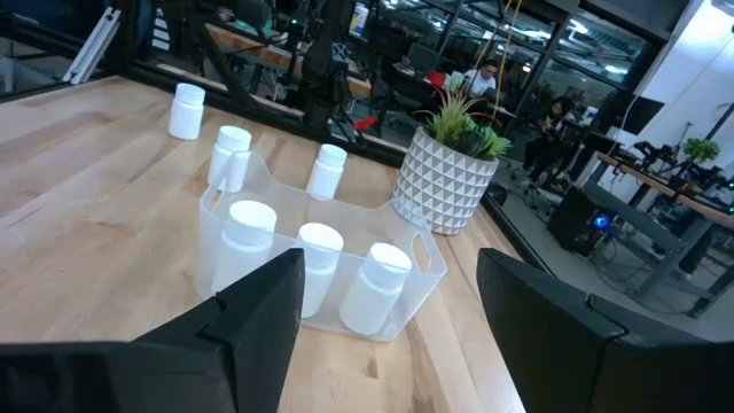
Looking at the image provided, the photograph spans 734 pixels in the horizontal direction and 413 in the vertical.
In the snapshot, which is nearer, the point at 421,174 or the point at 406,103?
the point at 421,174

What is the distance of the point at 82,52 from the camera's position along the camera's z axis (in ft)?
1.910

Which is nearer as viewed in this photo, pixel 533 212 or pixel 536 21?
pixel 533 212

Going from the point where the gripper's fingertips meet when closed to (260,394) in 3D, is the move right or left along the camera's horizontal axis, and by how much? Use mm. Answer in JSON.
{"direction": "left", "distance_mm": 31}

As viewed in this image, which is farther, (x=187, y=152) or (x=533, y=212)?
(x=533, y=212)

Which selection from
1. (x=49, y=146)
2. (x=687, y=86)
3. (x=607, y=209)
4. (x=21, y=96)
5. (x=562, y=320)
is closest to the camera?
(x=562, y=320)

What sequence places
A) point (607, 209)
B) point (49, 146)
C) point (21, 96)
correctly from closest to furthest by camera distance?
point (49, 146), point (21, 96), point (607, 209)

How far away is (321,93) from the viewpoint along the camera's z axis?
70.0cm

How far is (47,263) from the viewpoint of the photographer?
269 millimetres

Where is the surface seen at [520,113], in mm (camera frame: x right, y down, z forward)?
(1778, -1055, 4222)

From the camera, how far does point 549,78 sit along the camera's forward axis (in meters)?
4.315

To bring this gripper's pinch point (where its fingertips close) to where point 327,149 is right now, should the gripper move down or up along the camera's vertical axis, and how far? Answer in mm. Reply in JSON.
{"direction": "up", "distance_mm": 93}

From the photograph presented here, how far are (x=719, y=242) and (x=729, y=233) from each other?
4.81 inches

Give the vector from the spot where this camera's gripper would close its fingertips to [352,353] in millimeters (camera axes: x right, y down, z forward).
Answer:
(-19, 100, 190)

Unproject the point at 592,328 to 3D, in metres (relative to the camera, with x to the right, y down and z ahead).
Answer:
(0.040, 0.022, 0.065)

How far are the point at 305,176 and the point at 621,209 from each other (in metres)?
3.318

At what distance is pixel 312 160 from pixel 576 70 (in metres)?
4.697

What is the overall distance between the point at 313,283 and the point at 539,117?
4.065 metres

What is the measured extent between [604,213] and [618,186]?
527 mm

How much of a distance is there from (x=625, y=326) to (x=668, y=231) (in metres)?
3.492

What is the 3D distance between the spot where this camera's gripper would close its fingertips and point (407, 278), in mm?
188

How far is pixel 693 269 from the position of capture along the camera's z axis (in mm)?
2778

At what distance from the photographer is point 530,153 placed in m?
3.825

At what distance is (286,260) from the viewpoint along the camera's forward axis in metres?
0.095

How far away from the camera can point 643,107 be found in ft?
11.007

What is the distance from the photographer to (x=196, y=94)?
1.674 ft

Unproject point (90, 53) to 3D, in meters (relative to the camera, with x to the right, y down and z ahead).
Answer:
(-0.434, -0.242, 0.586)
